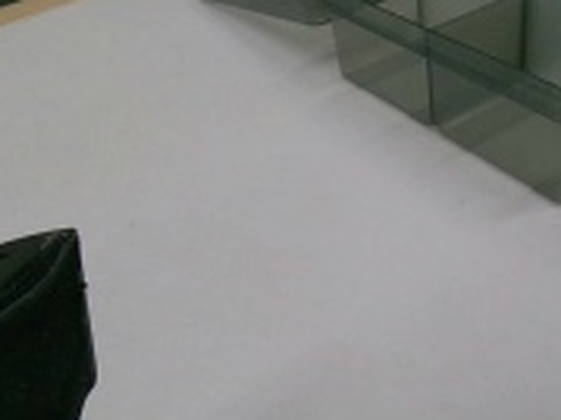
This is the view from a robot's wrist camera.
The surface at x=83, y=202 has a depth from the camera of 9.9 in.
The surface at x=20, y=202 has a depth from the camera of 10.2 in.
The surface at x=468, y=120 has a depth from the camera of 9.0 in.
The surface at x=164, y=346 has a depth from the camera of 7.4 in.
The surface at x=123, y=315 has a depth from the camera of 8.0 in.
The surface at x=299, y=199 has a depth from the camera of 9.2 in.
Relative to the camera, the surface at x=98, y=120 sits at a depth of 11.8 in.
